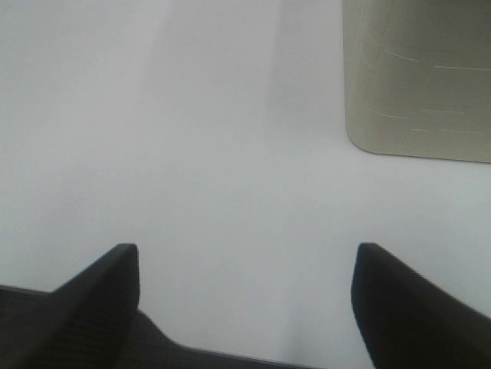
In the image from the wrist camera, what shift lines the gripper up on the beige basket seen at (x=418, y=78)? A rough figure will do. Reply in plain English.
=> In the wrist camera view, aligning the jaws with the beige basket seen at (x=418, y=78) takes a move of 139mm right and 32mm up.
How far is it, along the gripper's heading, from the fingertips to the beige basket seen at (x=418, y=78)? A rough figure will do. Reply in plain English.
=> For the fingertips to be even with the beige basket seen at (x=418, y=78), the arm must advance 203mm.
